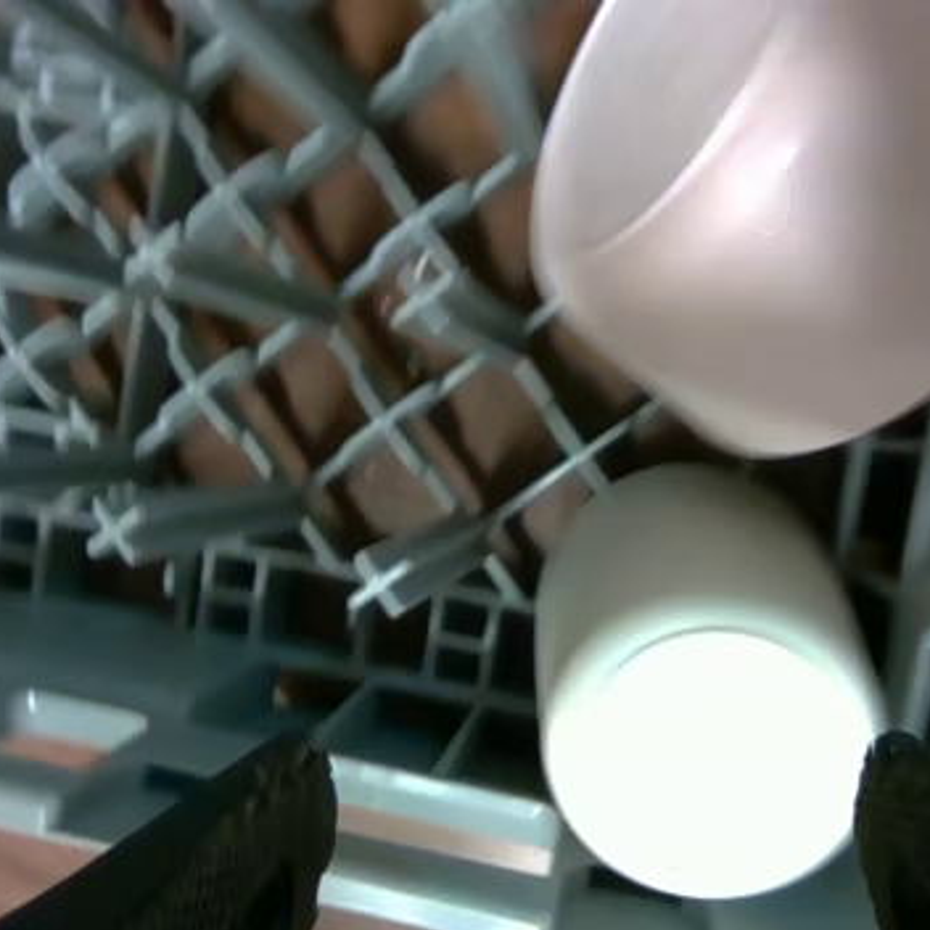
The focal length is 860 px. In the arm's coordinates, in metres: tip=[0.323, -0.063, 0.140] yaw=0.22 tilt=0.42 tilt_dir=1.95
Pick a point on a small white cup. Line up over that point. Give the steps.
Small white cup: pixel (701, 714)
Spot straight below the gripper: (598, 656)
Gap right in the image ≈ 0.018 m
Gap up in the image ≈ -0.009 m
Image right, in the arm's axes = (cos(yaw), sin(yaw)) = (cos(0.22), sin(0.22)) = (0.976, 0.218)
Image up, in the arm's axes = (-sin(yaw), cos(yaw)) = (-0.218, 0.976)
Move = gap right × image right + gap up × image up = 0.018 × (0.976, 0.218) + (-0.009) × (-0.218, 0.976) = (0.020, -0.005) m
Target = tip + move = (0.323, -0.063) + (0.020, -0.005) = (0.343, -0.068) m
Distance to move = √(0.020² + (-0.005)²) = 0.021 m
Lined up already (within 0.02 m)? 0.021 ≥ 0.02, so no
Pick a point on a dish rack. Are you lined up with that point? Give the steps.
Dish rack: pixel (48, 529)
Spot straight below the gripper: (598, 656)
Gap right in the image ≈ -0.168 m
Gap up in the image ≈ 0.011 m
Image right, in the arm's axes = (cos(yaw), sin(yaw)) = (cos(0.22), sin(0.22)) = (0.976, 0.218)
Image up, in the arm's axes = (-sin(yaw), cos(yaw)) = (-0.218, 0.976)
Move = gap right × image right + gap up × image up = -0.168 × (0.976, 0.218) + 0.011 × (-0.218, 0.976) = (-0.166, -0.026) m
Target = tip + move = (0.323, -0.063) + (-0.166, -0.026) = (0.157, -0.089) m
Distance to move = √((-0.166)² + (-0.026)²) = 0.168 m
Lined up (within 0.02 m)? 0.168 ≥ 0.02, so no
